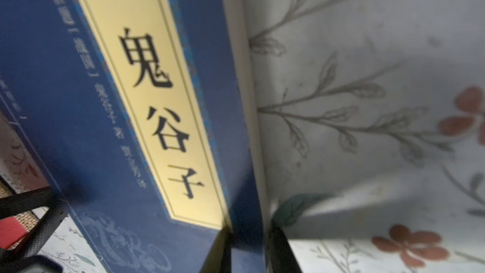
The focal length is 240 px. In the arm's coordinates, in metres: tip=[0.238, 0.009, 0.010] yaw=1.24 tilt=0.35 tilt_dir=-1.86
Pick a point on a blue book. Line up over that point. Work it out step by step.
Blue book: pixel (35, 46)
Spot straight below the gripper: (255, 243)
Offset right in the picture ~ -0.083 m
Offset up in the picture ~ 0.068 m
Picture right, in the arm's axes = (cos(yaw), sin(yaw)) = (cos(1.24), sin(1.24)) = (0.325, 0.946)
Picture up, in the arm's axes = (-sin(yaw), cos(yaw)) = (-0.946, 0.325)
Move = offset right * picture right + offset up * picture up = -0.083 * (0.325, 0.946) + 0.068 * (-0.946, 0.325) = (-0.091, -0.056) m
Goal = tip + move = (0.238, 0.009) + (-0.091, -0.056) = (0.147, -0.047) m
Length of the move = sqrt((-0.091)**2 + (-0.056)**2) = 0.107 m
Lined up to begin with (within 0.02 m)? 0.107 >= 0.02, so no
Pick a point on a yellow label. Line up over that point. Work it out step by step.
Yellow label: pixel (145, 83)
Spot straight below the gripper: (255, 243)
Offset right in the picture ~ -0.034 m
Offset up in the picture ~ 0.061 m
Picture right, in the arm's axes = (cos(yaw), sin(yaw)) = (cos(1.24), sin(1.24)) = (0.325, 0.946)
Picture up, in the arm's axes = (-sin(yaw), cos(yaw)) = (-0.946, 0.325)
Move = offset right * picture right + offset up * picture up = -0.034 * (0.325, 0.946) + 0.061 * (-0.946, 0.325) = (-0.069, -0.012) m
Goal = tip + move = (0.238, 0.009) + (-0.069, -0.012) = (0.169, -0.003) m
Length of the move = sqrt((-0.069)**2 + (-0.012)**2) = 0.070 m
Lined up to begin with (within 0.02 m)? 0.070 >= 0.02, so no
